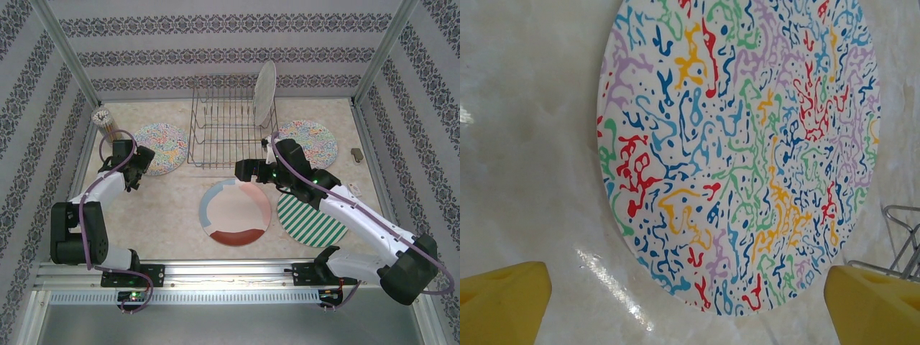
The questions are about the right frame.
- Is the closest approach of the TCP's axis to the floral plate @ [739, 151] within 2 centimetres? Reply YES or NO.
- NO.
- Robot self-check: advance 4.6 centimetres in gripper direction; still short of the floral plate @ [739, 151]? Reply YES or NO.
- YES.
